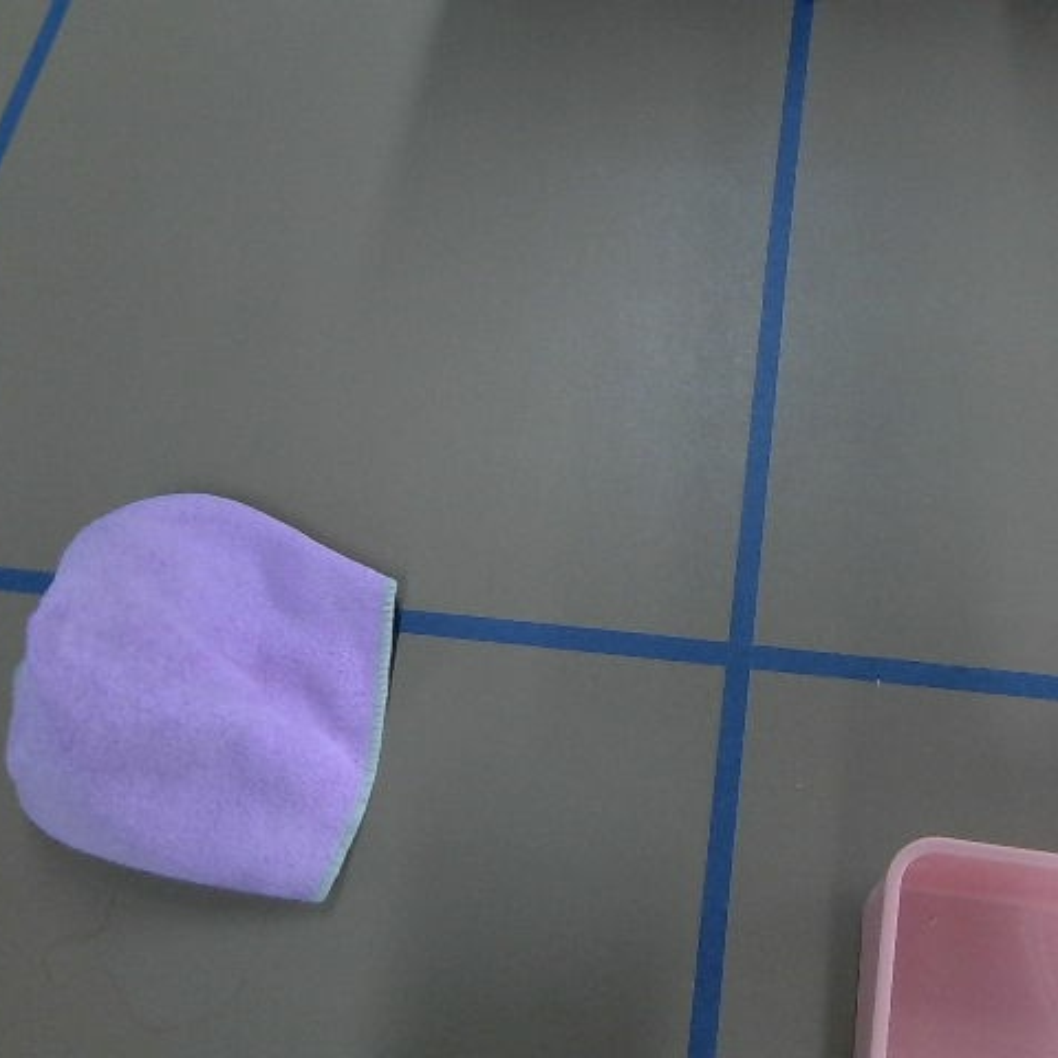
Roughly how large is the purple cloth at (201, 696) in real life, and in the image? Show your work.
Physical size ≈ 14.5 cm
Endpoints: (158, 874), (248, 510)
Size in pixels = sqrt((248 - 158)^2 + (874 - 510)^2) = 375 px
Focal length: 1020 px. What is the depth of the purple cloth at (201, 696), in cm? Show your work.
Depth = focal length * physical size / size in pixels = 1020 * 14.5 / 375 = 39.4 cm
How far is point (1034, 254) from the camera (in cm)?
48.1
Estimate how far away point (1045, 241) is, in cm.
48.3
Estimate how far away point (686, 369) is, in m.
0.464
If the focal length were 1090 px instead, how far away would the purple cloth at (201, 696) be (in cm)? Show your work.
Depth = focal length * physical size / size in pixels = 1090 * 14.5 / 375 = 42.1 cm
